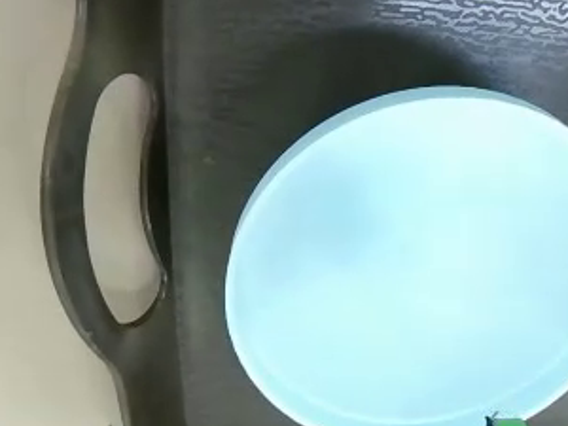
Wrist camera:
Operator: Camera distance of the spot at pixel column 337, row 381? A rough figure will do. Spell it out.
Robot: two hundred six millimetres
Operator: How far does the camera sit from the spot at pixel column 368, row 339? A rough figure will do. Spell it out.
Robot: two hundred sixteen millimetres
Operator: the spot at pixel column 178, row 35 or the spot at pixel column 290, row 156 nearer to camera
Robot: the spot at pixel column 290, row 156
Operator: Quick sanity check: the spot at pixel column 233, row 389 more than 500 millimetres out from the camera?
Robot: no
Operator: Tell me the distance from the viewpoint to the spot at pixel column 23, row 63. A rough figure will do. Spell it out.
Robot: two hundred five millimetres
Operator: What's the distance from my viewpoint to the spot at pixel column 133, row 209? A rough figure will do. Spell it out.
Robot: two hundred twenty-three millimetres
